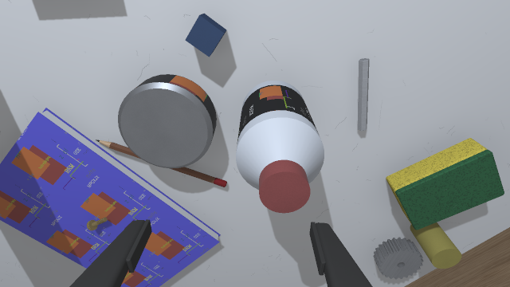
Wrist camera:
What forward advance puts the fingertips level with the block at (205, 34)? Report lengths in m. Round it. The forward distance from the fingertips along the tool axis to the block at (205, 34) is 0.14 m.
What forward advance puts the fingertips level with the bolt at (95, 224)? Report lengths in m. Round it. The forward distance from the fingertips along the tool axis to the bolt at (95, 224) is 0.15 m.
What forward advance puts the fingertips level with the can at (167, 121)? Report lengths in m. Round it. The forward distance from the fingertips along the tool axis to the can at (167, 121) is 0.13 m.
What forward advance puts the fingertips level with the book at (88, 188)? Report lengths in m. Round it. The forward distance from the fingertips along the tool axis to the book at (88, 188) is 0.15 m.
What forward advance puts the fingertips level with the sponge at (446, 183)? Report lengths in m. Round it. The forward distance from the fingertips along the tool axis to the sponge at (446, 183) is 0.13 m.
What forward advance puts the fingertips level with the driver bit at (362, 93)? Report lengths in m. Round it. The forward distance from the fingertips along the tool axis to the driver bit at (362, 93) is 0.15 m.
